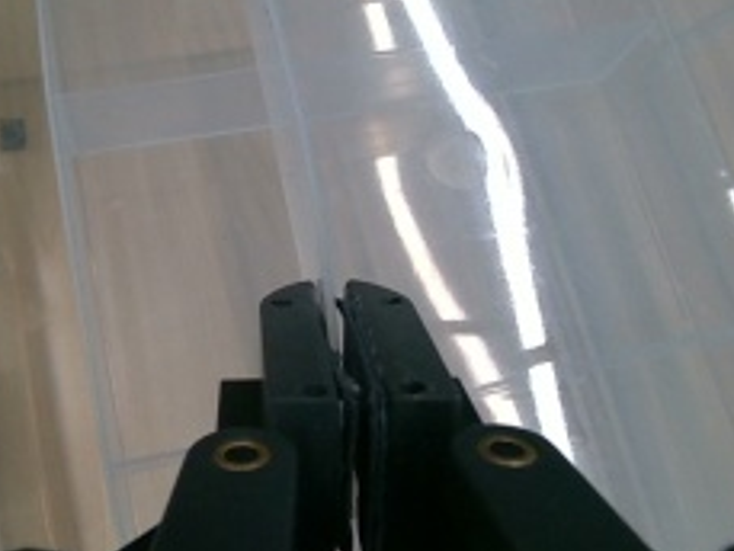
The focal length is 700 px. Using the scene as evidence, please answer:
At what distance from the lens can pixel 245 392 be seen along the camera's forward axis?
9.0 centimetres

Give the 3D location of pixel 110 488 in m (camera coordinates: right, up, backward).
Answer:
(-0.103, -0.086, -0.266)

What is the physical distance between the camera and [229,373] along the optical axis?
29.2 cm

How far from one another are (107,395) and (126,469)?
0.03 meters

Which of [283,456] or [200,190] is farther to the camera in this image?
[200,190]

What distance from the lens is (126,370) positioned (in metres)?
0.28

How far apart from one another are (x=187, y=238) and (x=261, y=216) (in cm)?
3.6

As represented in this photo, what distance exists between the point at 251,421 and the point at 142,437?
21.1 centimetres

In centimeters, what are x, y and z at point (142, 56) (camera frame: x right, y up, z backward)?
(-10.9, 10.7, -32.8)

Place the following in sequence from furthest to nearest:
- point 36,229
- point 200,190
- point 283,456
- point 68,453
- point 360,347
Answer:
point 200,190
point 36,229
point 68,453
point 360,347
point 283,456

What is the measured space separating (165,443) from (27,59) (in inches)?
7.59

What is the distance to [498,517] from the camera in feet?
0.21

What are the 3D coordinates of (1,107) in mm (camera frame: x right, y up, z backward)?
(-168, 78, -303)

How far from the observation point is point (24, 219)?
0.29 metres

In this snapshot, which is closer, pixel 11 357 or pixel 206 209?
pixel 11 357

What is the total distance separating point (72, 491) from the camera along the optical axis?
26.1 cm

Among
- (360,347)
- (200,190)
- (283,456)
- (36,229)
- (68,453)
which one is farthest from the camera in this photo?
(200,190)

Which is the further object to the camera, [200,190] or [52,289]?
[200,190]

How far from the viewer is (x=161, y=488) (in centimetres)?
27.1

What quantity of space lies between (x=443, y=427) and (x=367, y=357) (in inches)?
0.60

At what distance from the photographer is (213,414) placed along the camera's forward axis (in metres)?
0.28

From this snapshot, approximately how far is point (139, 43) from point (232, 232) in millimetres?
108

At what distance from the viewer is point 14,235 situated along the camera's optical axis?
286 millimetres
